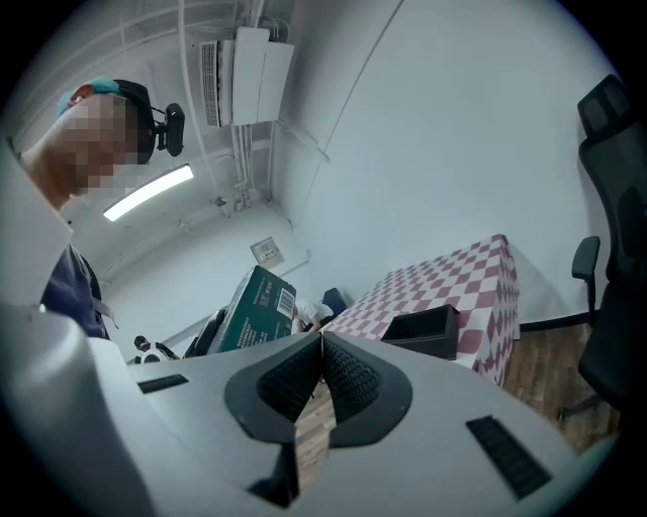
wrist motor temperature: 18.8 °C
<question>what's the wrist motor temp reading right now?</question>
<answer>The wrist motor temperature reads 18.8 °C.</answer>
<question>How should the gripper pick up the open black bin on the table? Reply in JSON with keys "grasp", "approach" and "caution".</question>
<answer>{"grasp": "pinch one side wall at the rim", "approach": "from above, one jaw inside and one outside", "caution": "keep it level while lifting and avoid snagging the cloth"}</answer>
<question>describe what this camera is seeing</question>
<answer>A fisheye view past two black gripper jaws shows a white-walled room with a person in headgear on the left, a green box, a table with a checkered cloth and a black bin on it, and a black chair on the right.</answer>
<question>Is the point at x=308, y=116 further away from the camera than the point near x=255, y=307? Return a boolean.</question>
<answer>true</answer>
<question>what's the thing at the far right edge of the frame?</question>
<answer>It's a black office chair with an armrest and a headrest.</answer>
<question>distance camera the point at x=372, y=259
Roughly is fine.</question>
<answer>158 cm</answer>
